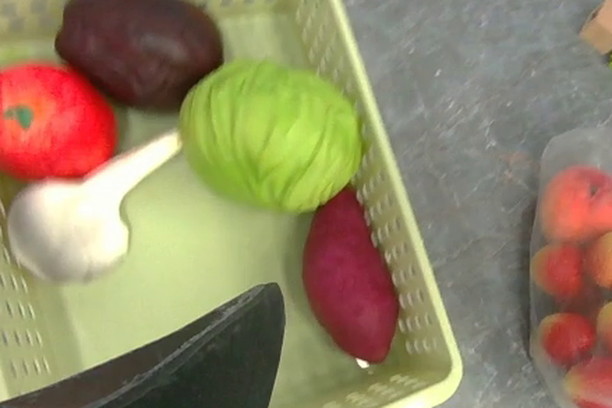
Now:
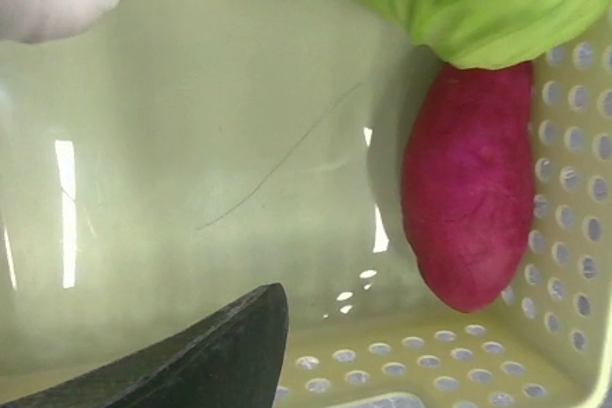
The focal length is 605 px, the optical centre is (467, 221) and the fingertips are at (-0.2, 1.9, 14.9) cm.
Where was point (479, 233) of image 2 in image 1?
[350, 300]
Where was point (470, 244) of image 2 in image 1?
[348, 308]
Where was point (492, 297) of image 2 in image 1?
[385, 344]
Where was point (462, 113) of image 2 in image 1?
[319, 239]
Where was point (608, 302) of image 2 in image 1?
[434, 309]
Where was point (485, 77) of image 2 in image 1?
[327, 216]
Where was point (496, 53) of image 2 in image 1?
[301, 195]
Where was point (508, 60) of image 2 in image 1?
[312, 197]
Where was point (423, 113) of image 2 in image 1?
[305, 251]
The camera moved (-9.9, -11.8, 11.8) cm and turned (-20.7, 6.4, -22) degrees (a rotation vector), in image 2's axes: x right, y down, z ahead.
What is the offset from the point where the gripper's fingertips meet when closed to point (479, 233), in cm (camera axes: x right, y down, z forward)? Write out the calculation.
Match in image 1: (350, 300)
Lens distortion: small
Without the rotation = (350, 300) rotated by (20.7, -6.4, 22) degrees = (295, 15)
Shift in y = 15 - 233 = -218 px
Pixels from centre = 15 - 221 = -206 px
Depth = (focal length * move down - pixels from centre * move ahead) / shift = (605 * (-11.8) - (-206) * 11.8) / (-218) = (-7139 - (-2430.8)) / (-218) = -4708.2 / (-218) = 21.6 cm
Right of the camera = (x - centre x) * depth / focal length = (479 - 467) * 21.6 / 605 = 0.4 cm
Down from the camera = (y - centre y) * depth / focal length = (233 - 221) * 21.6 / 605 = 0.4 cm
Offset = (right, down, depth) - fingertips = (0.4, 0.4, 21.6) - (-0.2, 1.9, 14.9) = (0.6, -1.5, 6.7) cm
Is that point where the fingertips would close? no
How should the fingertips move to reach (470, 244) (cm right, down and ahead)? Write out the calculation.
Match in image 1: (348, 308)
Lens distortion: small
Without the rotation = (348, 308) rotated by (20.7, -6.4, 22) degrees = (290, 23)
Shift in y = 23 - 244 = -221 px
Pixels from centre = 23 - 221 = -198 px
Depth = (focal length * move down - pixels from centre * move ahead) / shift = (605 * (-11.8) - (-198) * 11.8) / (-221) = (-7139 - (-2336.4)) / (-221) = -4802.6 / (-221) = 21.7 cm
Right of the camera = (x - centre x) * depth / focal length = (470 - 467) * 21.7 / 605 = 0.1 cm
Down from the camera = (y - centre y) * depth / focal length = (244 - 221) * 21.7 / 605 = 0.8 cm
Offset = (right, down, depth) - fingertips = (0.1, 0.8, 21.7) - (-0.2, 1.9, 14.9) = (0.3, -1.1, 6.8) cm
Is that point where the fingertips would close? no
